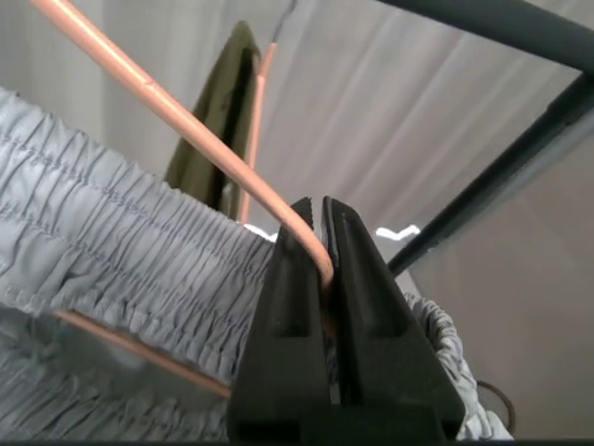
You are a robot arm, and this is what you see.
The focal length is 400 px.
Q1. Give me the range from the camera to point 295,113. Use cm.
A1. 102.2cm

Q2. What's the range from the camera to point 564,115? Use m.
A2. 0.334m

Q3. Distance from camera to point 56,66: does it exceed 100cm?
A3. nope

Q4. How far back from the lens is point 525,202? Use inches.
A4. 53.6in

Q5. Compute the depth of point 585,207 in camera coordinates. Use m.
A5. 1.195m

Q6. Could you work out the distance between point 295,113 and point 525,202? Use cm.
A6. 87.6cm

